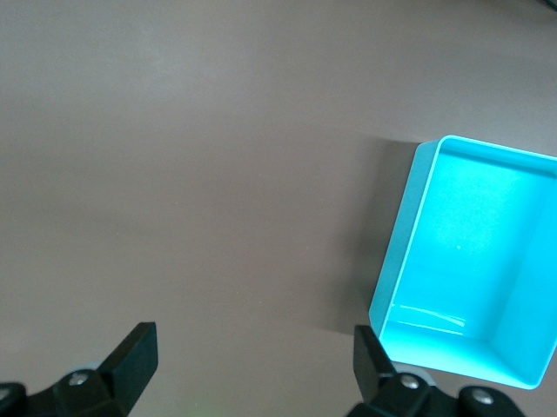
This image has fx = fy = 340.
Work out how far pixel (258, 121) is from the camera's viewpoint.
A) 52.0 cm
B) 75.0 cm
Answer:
A) 52.0 cm
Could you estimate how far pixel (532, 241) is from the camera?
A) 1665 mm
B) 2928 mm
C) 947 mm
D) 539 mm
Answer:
D) 539 mm
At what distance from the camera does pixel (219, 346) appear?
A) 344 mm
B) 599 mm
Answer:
B) 599 mm
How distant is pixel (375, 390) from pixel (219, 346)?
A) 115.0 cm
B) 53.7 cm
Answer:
B) 53.7 cm
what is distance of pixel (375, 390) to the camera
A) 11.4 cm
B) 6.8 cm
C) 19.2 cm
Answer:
A) 11.4 cm
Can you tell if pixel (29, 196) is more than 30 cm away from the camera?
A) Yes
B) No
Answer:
A) Yes
